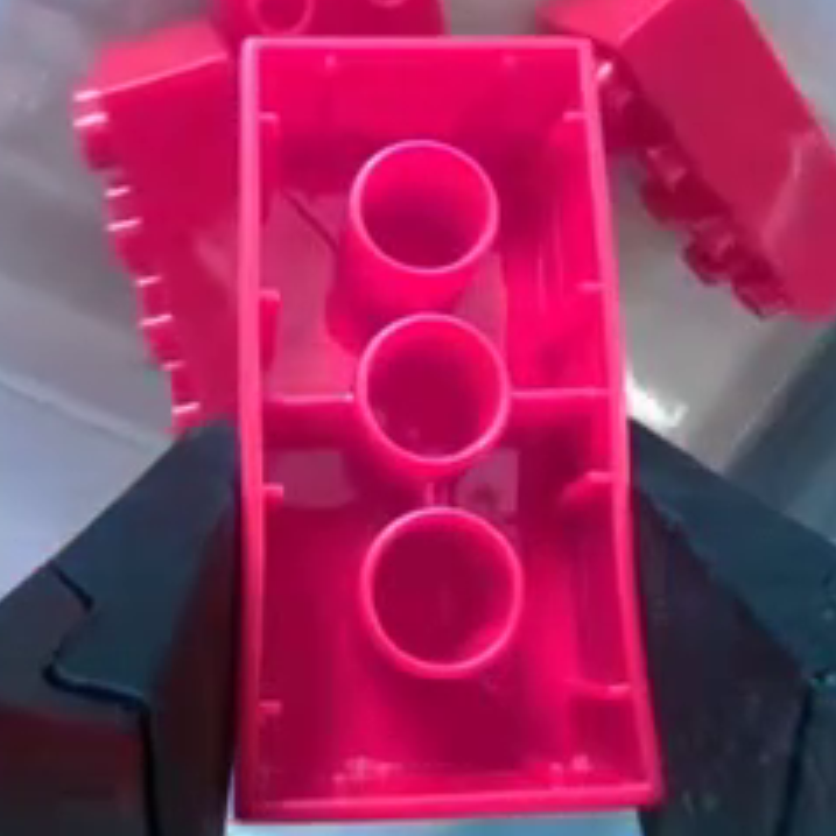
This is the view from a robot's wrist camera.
<question>How wide does the glossy red plastic block at (442, 694) measure?</question>
<answer>1.2 inches</answer>
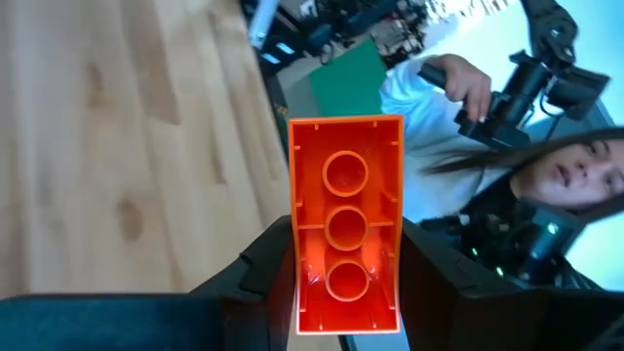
<question>How wide does the orange-red block measure?</question>
<answer>1.2 inches</answer>
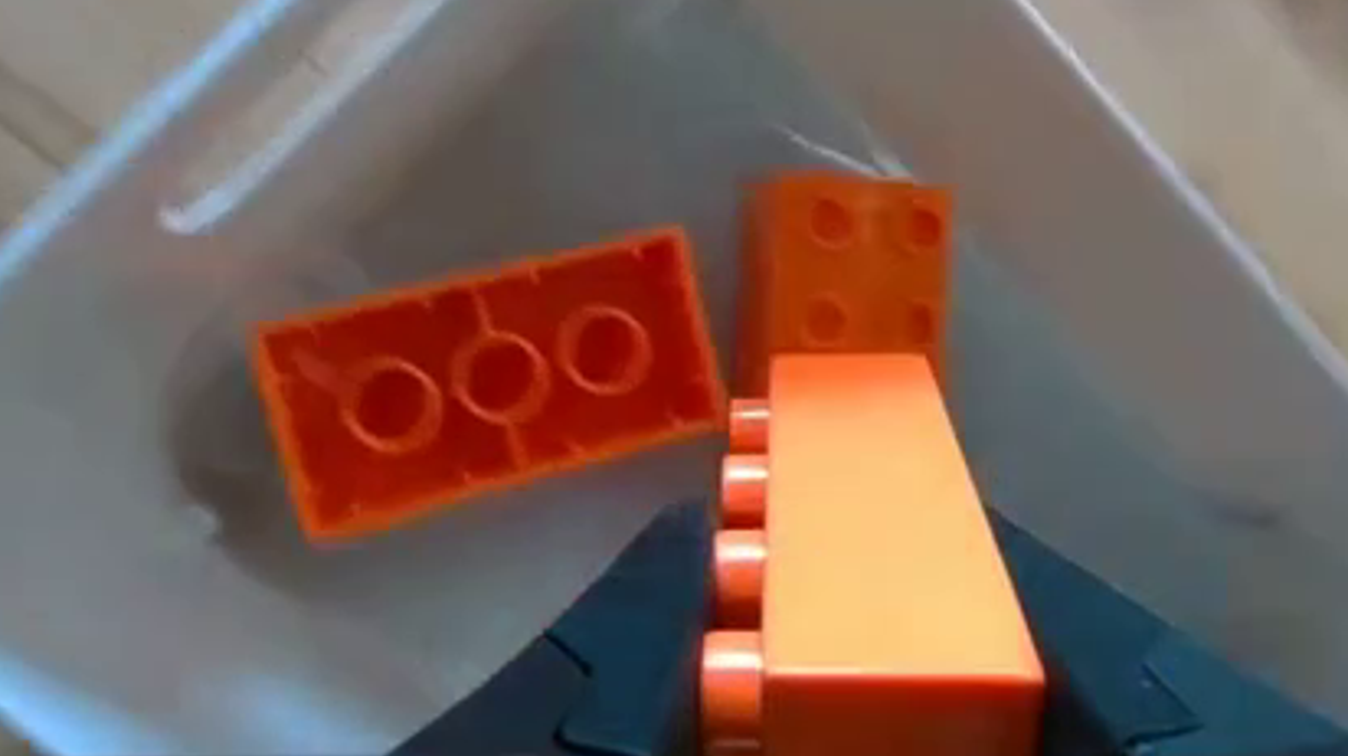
<question>How wide does the orange block at (476, 381) measure?</question>
<answer>1.3 inches</answer>
